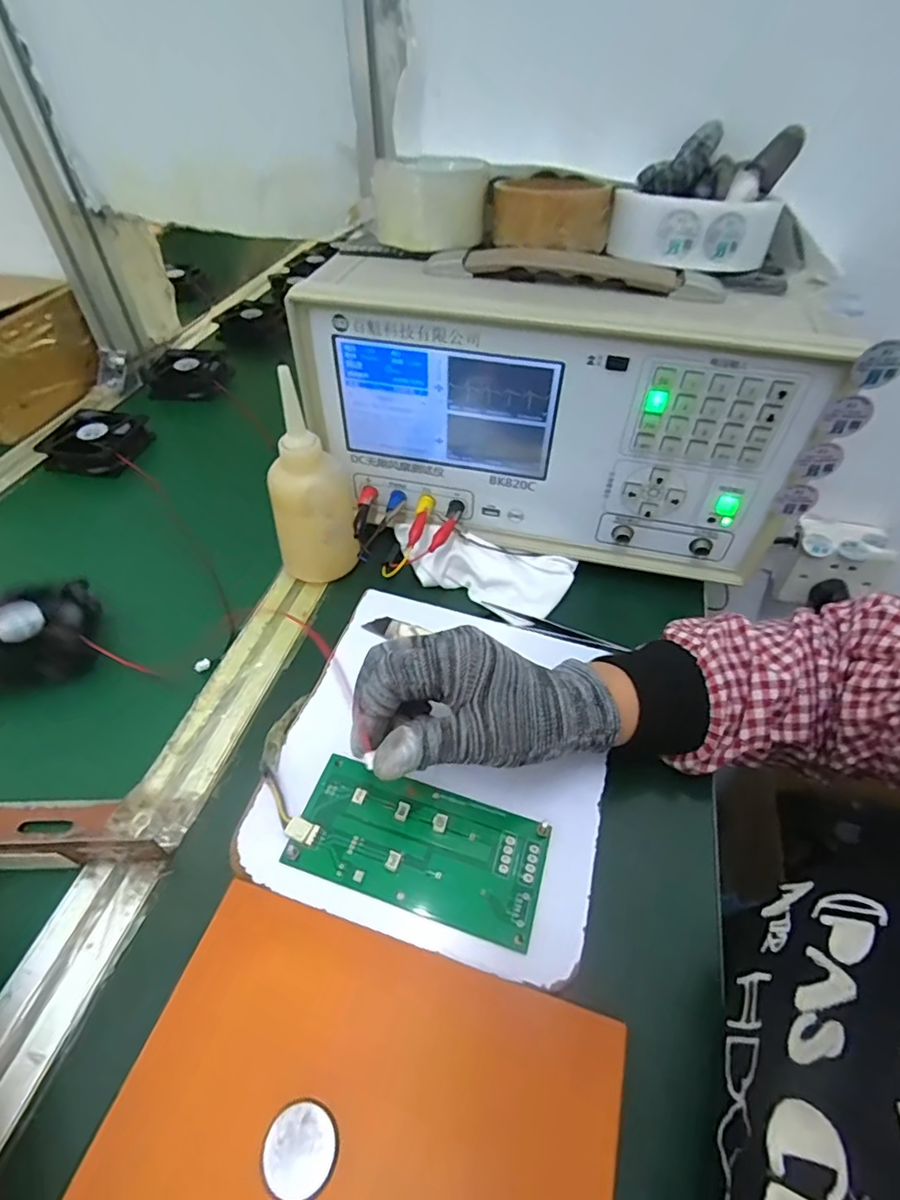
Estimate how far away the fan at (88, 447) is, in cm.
57.2
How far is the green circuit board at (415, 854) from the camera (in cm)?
30.3
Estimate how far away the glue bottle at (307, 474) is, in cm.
41.7
